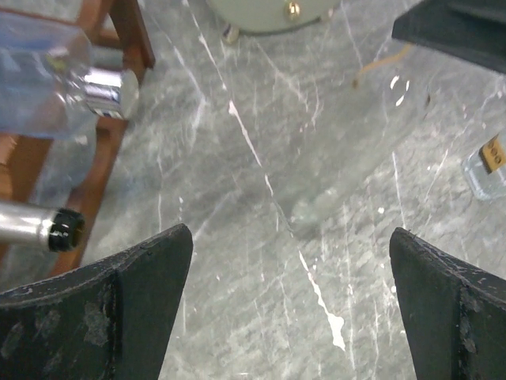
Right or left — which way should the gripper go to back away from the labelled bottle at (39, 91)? right
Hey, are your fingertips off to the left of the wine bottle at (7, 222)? No
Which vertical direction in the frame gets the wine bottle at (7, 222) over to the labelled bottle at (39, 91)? up
